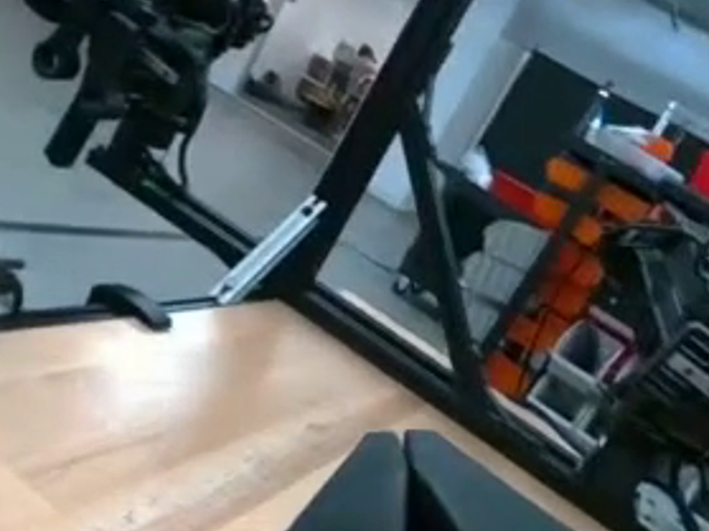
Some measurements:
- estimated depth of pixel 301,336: 76.2 centimeters.
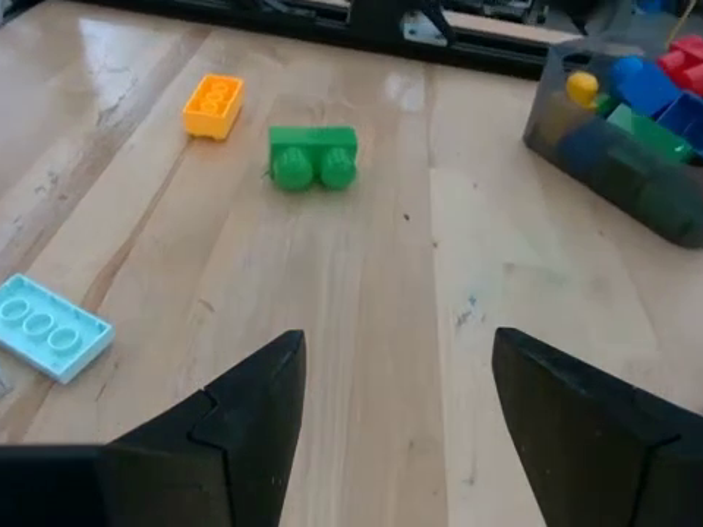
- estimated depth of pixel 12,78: 39.6 centimeters.
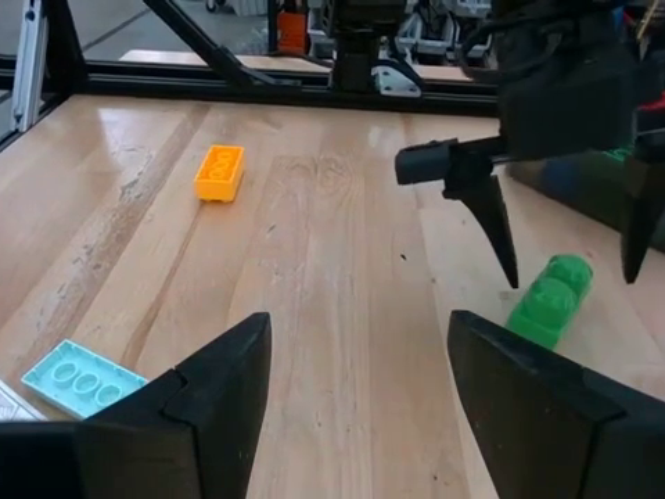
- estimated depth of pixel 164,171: 42.9 centimeters.
